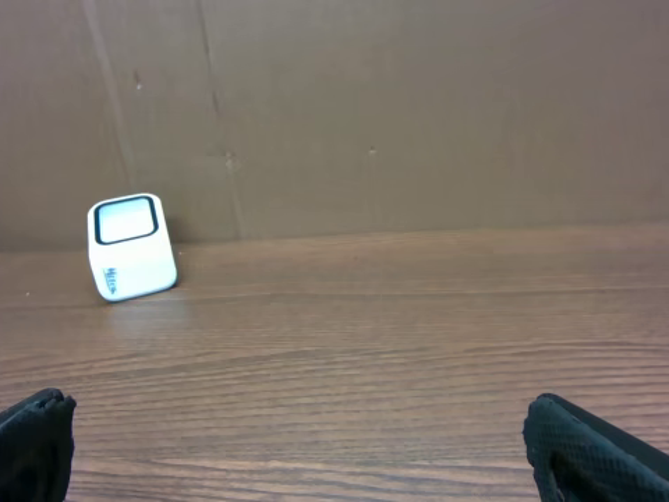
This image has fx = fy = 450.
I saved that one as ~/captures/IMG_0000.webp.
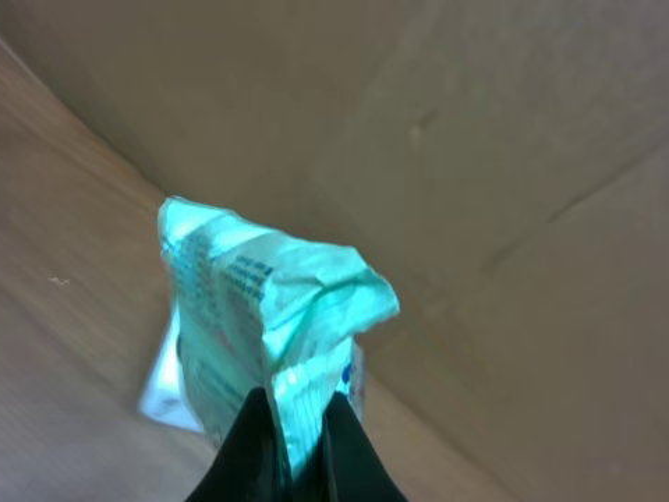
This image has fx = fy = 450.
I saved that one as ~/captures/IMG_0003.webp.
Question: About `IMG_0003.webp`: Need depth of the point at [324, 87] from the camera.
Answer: The point at [324, 87] appears at a camera distance of 30.3cm.

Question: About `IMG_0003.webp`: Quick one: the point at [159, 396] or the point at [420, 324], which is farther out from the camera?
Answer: For the point at [420, 324] versus the point at [159, 396], the deeper object is the point at [420, 324].

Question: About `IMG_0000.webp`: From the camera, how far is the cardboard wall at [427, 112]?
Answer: The cardboard wall at [427, 112] lies at roughly 56.7cm from the camera.

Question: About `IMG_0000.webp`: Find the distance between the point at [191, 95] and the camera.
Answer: The point at [191, 95] is at a depth of 57.0cm.

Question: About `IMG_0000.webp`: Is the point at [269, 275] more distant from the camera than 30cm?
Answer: Yes

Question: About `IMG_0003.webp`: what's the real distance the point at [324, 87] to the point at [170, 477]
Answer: The point at [170, 477] lies at a distance from the point at [324, 87] of about 29.2cm.

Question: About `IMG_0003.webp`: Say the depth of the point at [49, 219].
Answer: From where the picture was taken, the point at [49, 219] is about 37.2cm away.

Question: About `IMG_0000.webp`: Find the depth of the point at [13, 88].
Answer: The image puts the point at [13, 88] at a depth of 57.7cm.

